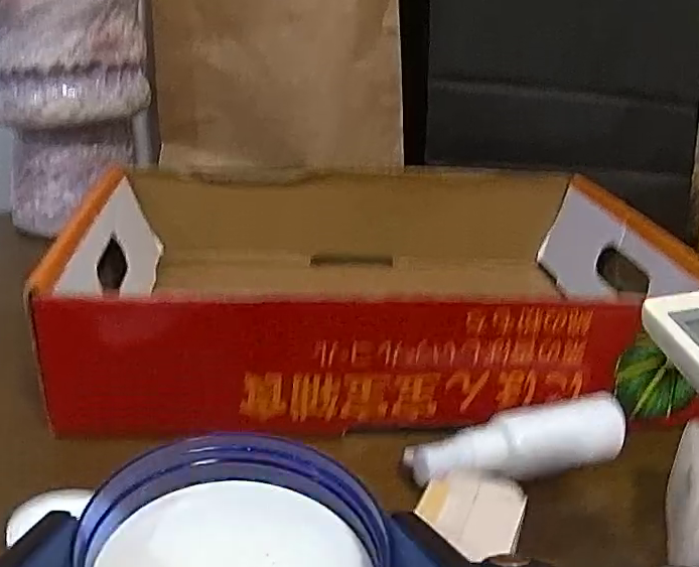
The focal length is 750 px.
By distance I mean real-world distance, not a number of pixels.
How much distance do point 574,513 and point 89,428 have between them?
214 millimetres

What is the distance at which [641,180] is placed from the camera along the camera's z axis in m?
0.625

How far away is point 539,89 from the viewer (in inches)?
23.24

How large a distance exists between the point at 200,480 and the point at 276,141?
0.488 metres

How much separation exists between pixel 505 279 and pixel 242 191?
195 mm

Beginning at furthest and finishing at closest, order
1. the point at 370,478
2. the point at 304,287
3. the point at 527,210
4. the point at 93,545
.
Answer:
the point at 527,210 > the point at 304,287 > the point at 370,478 > the point at 93,545

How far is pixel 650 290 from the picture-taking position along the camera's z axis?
1.356ft

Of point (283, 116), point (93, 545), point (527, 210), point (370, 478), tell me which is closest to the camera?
point (93, 545)

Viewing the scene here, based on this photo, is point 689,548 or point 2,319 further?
point 2,319

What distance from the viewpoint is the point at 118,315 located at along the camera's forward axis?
0.963 ft

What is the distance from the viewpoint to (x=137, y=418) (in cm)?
31.7

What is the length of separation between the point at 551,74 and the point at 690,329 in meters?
0.440

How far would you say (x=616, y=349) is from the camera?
0.330 meters

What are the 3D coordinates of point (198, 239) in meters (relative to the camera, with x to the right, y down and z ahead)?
(-0.105, -0.032, 0.522)

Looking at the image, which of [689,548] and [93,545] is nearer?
[93,545]

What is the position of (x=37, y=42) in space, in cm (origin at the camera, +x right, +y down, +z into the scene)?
(-22.4, -18.3, 50.3)

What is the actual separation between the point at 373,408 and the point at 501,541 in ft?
0.398

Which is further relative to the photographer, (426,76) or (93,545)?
(426,76)

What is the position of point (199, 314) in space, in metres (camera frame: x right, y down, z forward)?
(-0.060, 0.012, 0.298)

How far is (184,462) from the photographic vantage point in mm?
151

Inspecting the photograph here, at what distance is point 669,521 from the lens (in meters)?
0.276

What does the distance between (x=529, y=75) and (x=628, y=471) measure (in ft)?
1.205

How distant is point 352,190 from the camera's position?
52.3 cm
